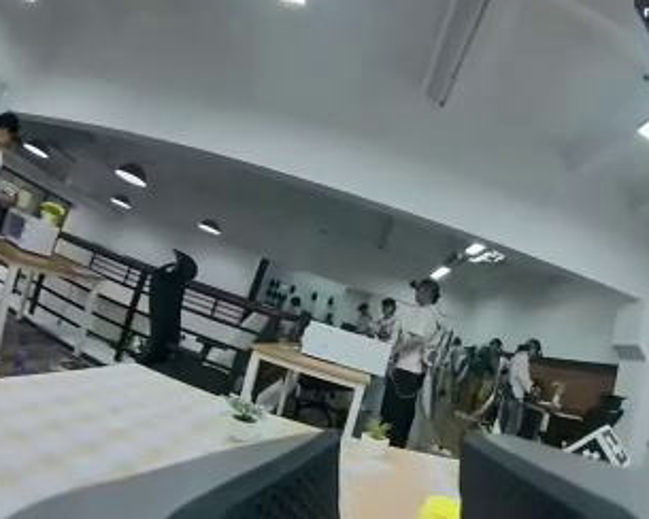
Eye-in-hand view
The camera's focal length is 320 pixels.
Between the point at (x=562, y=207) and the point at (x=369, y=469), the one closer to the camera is the point at (x=369, y=469).
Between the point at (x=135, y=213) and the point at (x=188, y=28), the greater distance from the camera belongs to the point at (x=135, y=213).
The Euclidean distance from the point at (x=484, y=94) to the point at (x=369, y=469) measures 326 centimetres.
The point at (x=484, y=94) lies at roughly 269 centimetres from the camera.
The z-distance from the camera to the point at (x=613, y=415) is 210 centimetres.
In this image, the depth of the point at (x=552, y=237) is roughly 259 centimetres.
